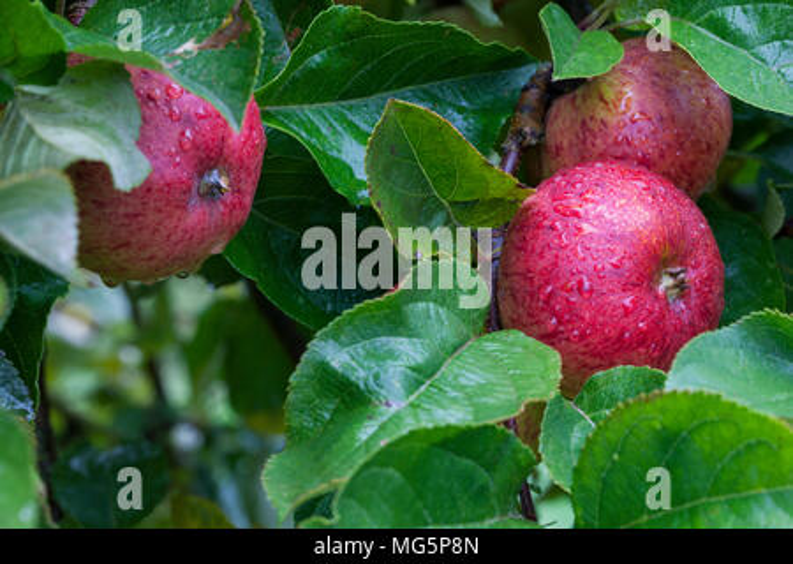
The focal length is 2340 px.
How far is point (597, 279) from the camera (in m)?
0.71
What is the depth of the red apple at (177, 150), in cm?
67.8
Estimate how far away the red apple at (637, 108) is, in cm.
75.6
